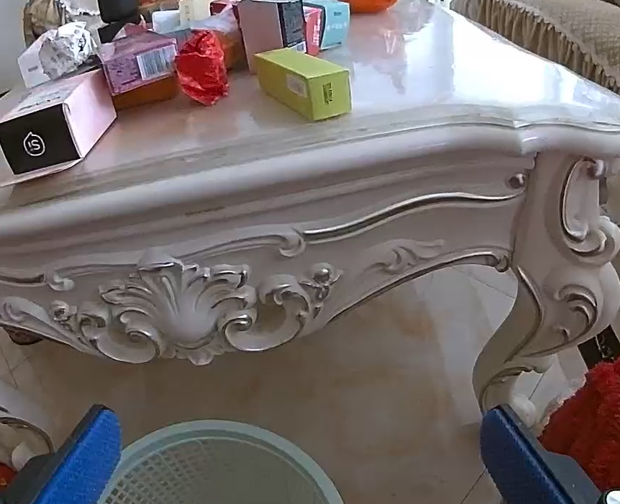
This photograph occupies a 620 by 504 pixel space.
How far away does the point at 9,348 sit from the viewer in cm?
77.0

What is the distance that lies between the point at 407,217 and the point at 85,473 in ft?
0.94

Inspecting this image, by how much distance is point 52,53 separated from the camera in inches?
12.80

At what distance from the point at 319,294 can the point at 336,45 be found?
0.25 meters

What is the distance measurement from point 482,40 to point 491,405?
17.54 inches

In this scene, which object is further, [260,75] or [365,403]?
[365,403]

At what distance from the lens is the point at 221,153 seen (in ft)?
0.83

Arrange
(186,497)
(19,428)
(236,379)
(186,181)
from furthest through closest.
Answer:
(236,379) → (19,428) → (186,497) → (186,181)

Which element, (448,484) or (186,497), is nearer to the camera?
(186,497)

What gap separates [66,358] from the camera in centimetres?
74.1

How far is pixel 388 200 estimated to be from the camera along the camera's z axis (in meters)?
0.31

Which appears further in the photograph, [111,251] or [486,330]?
[486,330]

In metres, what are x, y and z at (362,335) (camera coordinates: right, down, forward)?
(0.088, 0.139, 0.728)

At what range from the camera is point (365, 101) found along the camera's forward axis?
281mm

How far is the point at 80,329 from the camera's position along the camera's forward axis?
353mm

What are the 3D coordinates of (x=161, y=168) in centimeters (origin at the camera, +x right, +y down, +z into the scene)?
(-8.8, -5.1, 25.1)

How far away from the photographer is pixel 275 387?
664 mm

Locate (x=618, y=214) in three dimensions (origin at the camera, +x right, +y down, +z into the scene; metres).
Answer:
(0.704, -0.097, 0.825)

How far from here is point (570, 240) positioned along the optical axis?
1.060 feet

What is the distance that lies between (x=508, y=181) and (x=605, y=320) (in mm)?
175

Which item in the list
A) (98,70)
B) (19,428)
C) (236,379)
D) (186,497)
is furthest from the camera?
(236,379)

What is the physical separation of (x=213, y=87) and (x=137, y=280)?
15.7cm

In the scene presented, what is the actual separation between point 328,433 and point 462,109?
48.9 cm
